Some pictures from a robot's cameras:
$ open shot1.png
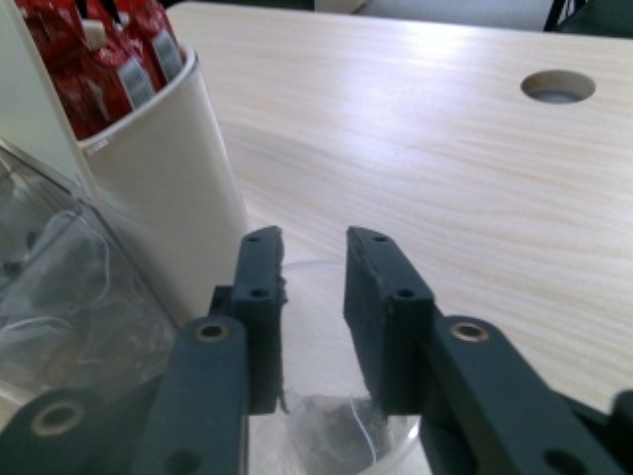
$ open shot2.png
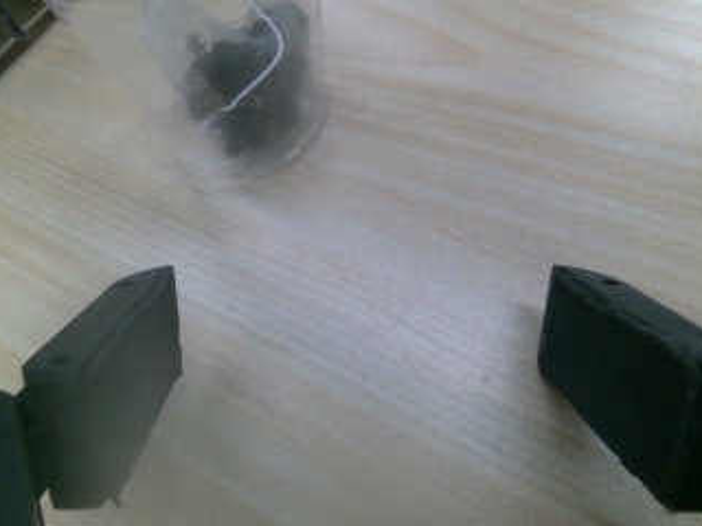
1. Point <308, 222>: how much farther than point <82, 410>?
about 6.7 centimetres
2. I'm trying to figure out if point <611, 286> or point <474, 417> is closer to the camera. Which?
point <611, 286>
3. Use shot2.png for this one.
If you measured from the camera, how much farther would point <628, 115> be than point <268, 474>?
about 3.2 centimetres
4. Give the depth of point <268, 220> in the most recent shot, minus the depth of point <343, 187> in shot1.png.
-18.3 centimetres
